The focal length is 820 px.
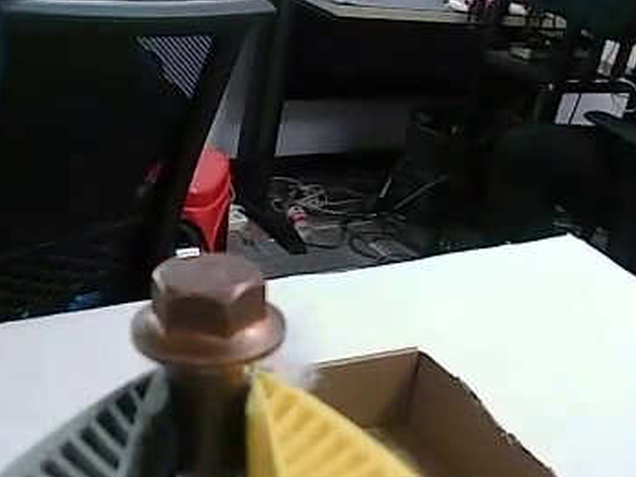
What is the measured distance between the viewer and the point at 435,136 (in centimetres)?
243.4

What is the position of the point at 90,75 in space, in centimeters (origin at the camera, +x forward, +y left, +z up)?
(59.4, 16.7, 12.0)

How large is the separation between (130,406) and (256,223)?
229.7 cm

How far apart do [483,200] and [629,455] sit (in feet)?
5.86

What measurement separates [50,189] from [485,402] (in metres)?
0.38

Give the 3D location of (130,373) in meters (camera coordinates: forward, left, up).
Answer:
(0.482, 0.110, -0.080)

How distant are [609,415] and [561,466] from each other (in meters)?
0.07

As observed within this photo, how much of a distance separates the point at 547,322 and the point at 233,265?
0.55 metres

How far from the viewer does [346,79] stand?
99.21 inches

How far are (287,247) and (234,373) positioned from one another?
7.150ft

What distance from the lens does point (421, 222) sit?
2528 millimetres

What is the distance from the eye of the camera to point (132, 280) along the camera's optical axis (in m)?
0.85

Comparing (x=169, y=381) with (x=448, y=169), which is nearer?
(x=169, y=381)

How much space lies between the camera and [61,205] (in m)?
0.69

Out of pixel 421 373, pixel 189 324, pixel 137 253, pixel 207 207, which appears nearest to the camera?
pixel 189 324

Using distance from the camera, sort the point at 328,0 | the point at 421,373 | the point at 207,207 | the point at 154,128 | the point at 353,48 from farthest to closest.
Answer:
the point at 353,48 > the point at 328,0 > the point at 207,207 > the point at 154,128 > the point at 421,373

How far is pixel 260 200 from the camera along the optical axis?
2.49 m

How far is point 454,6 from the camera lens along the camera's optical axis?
2273 millimetres

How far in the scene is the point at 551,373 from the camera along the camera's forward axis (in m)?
0.57

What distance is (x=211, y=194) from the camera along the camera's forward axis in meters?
1.53

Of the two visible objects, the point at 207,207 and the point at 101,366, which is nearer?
the point at 101,366

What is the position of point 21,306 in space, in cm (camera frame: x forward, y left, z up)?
(75.5, 27.8, -6.4)

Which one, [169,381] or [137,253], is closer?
[169,381]
